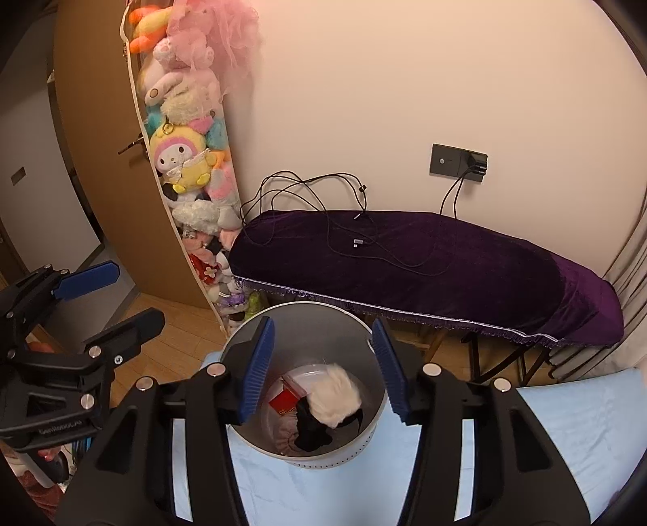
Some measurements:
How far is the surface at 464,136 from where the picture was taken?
That's 54.5cm.
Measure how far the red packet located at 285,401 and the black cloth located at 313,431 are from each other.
They're about 12.1cm apart.
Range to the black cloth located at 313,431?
Its depth is about 36.1cm.
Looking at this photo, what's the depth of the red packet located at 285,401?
Roughly 46.4cm.
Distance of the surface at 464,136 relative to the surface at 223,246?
approx 81.0cm
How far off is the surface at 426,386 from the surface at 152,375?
That's roughly 145.0cm.
